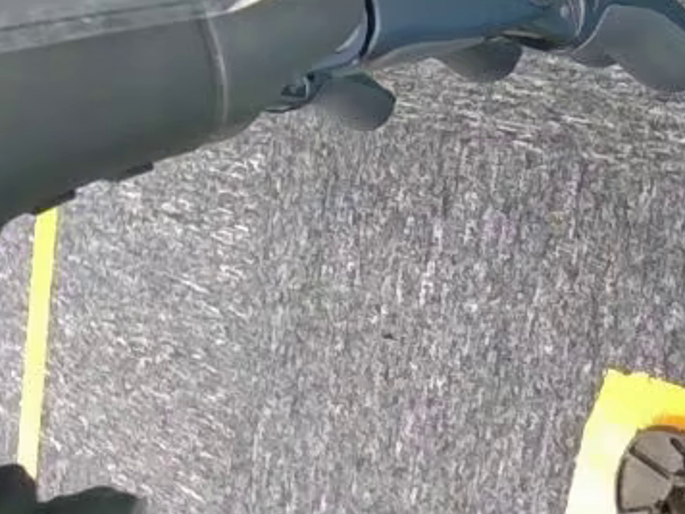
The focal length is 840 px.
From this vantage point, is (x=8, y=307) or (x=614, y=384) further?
(x=8, y=307)

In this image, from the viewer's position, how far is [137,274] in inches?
39.42

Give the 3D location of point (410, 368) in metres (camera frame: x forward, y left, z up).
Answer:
(0.808, -0.069, -0.108)

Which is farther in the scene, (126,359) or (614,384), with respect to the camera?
(126,359)

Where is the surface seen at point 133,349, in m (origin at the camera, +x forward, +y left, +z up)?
(1.010, 0.232, -0.106)

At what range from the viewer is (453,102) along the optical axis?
77.0 cm

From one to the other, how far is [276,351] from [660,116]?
0.458 meters

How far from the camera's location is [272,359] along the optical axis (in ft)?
2.958

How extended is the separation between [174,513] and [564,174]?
595mm

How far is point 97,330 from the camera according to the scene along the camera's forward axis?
1.042 metres

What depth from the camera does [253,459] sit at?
3.024ft

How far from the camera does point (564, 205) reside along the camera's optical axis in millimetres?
714

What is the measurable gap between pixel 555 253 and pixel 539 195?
0.053 m

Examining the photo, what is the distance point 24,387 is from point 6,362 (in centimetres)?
4.2

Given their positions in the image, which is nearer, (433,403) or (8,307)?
(433,403)

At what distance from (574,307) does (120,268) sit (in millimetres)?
544

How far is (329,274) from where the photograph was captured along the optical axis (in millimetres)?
856

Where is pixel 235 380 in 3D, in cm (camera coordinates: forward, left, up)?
(92.9, 10.9, -13.3)

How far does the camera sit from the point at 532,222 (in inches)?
28.81

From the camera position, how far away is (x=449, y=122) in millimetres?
773

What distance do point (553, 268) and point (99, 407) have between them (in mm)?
593
